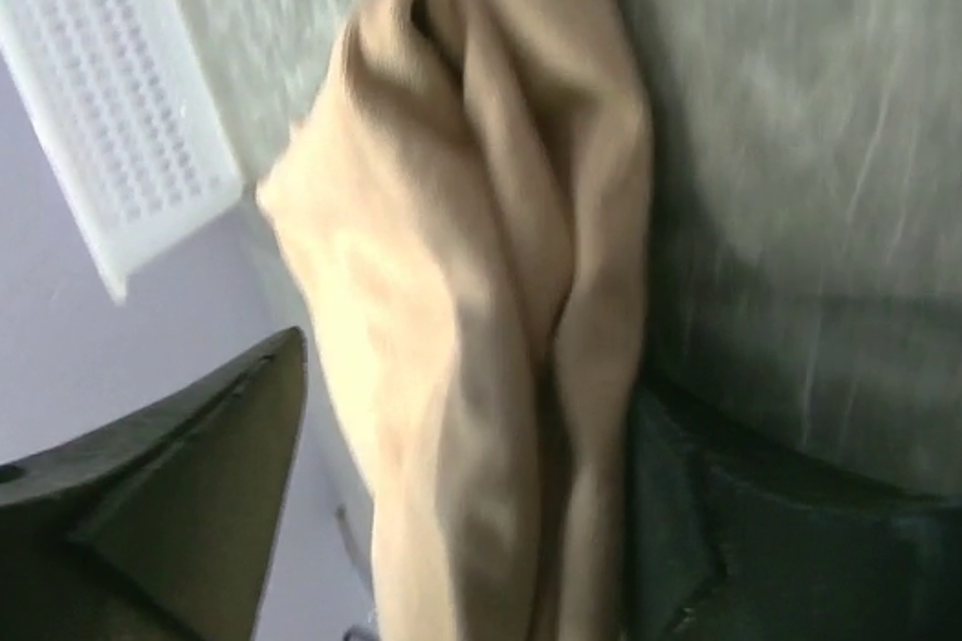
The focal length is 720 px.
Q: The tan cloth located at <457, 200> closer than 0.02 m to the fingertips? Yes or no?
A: no
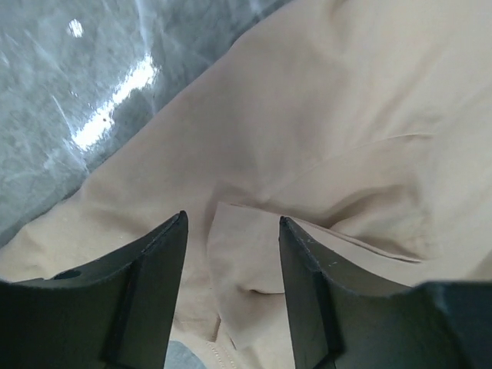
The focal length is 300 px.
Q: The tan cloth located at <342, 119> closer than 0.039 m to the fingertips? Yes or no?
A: no
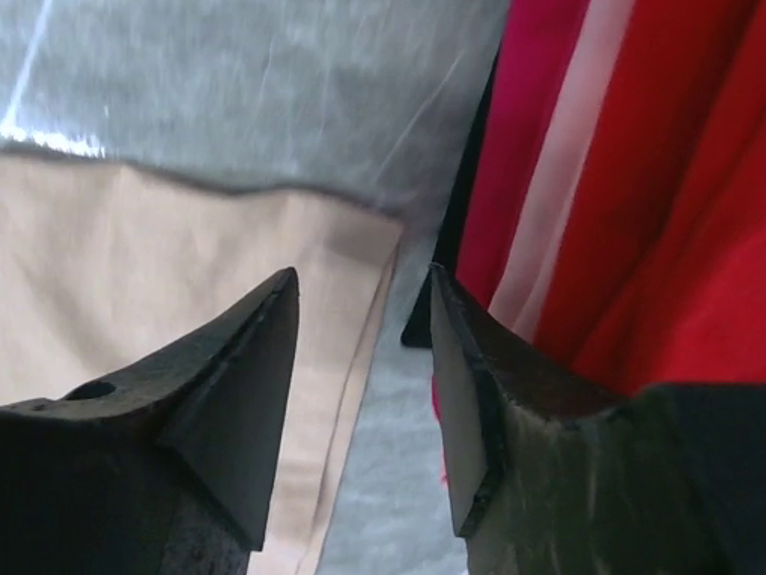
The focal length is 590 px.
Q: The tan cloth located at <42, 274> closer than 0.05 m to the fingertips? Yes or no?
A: no
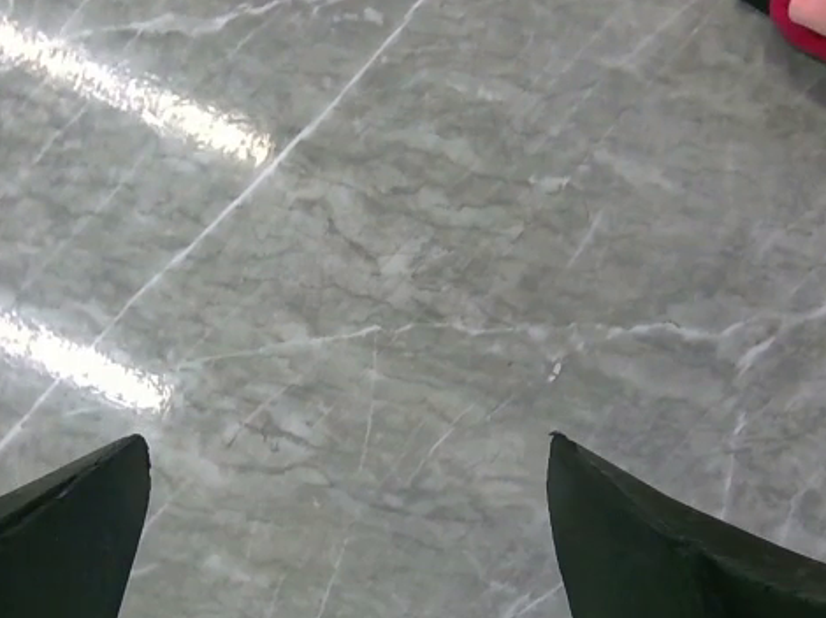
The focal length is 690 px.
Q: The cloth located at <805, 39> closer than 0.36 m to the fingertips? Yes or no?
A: yes
